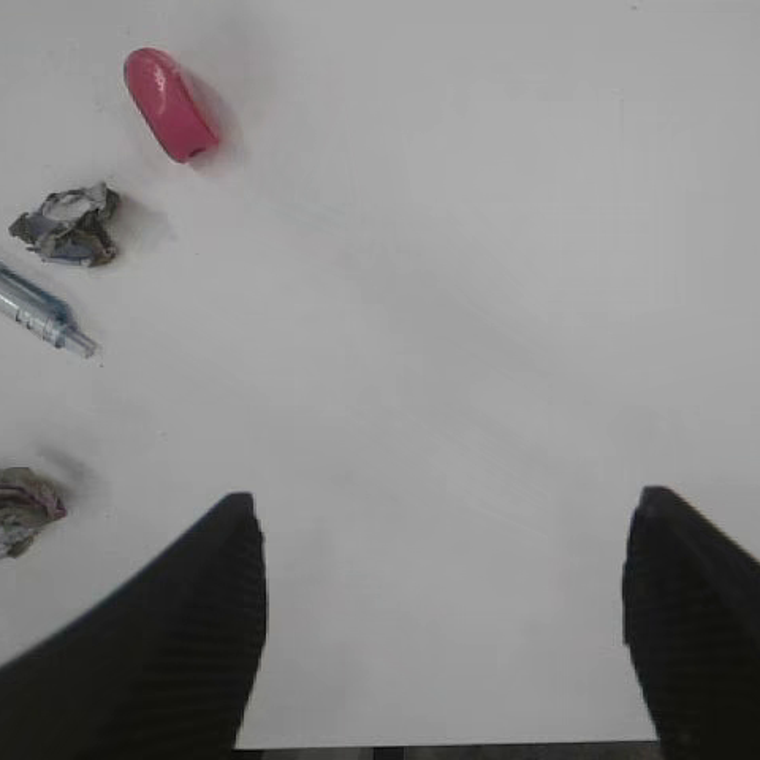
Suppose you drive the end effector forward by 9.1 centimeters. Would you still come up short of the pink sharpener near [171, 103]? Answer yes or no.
Yes
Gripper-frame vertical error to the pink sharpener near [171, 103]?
3.7 centimeters up
